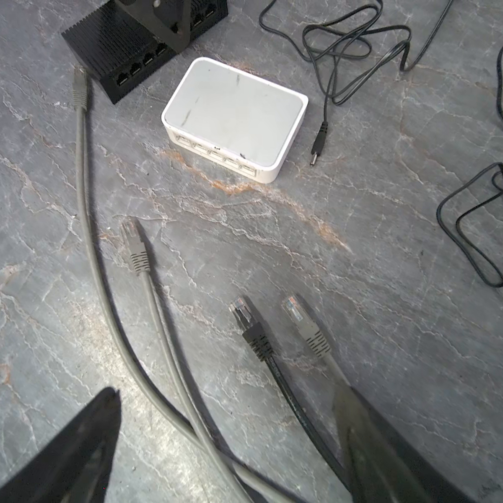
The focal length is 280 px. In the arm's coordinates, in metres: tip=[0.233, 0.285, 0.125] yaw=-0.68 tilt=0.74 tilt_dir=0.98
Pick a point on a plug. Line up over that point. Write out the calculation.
Plug: at (254, 336)
Going straight down, the gripper lands at: (237, 361)
Gap right in the image ≈ 0.012 m
Gap up in the image ≈ 0.016 m
Image right, in the arm's axes = (cos(yaw), sin(yaw)) = (cos(-0.68), sin(-0.68)) = (0.778, -0.629)
Image up, in the arm's axes = (-sin(yaw), cos(yaw)) = (0.629, 0.778)
Move = gap right * image right + gap up * image up = 0.012 * (0.778, -0.629) + 0.016 * (0.629, 0.778) = (0.019, 0.005) m
Goal = tip + move = (0.233, 0.285) + (0.019, 0.005) = (0.252, 0.290) m
Distance to move = sqrt(0.019^2 + 0.005^2) = 0.01965 m
Lined up before moving (within 0.02 m)? 0.01965 < 0.02, so yes
